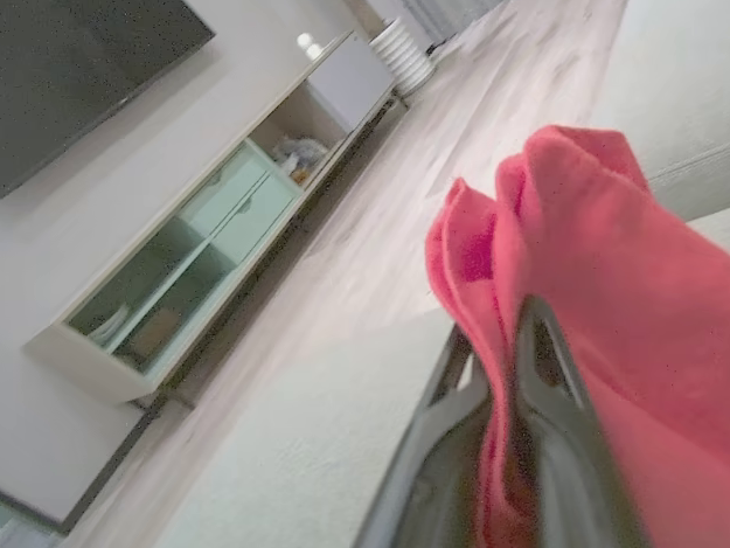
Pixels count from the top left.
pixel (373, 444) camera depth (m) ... 0.41
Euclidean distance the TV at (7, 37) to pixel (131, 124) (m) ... 0.48
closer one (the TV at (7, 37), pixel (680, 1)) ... pixel (680, 1)
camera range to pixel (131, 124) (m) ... 2.58
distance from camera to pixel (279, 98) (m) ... 2.66
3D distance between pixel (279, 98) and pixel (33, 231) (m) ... 1.06
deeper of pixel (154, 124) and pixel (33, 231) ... pixel (154, 124)
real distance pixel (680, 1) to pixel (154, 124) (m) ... 2.40
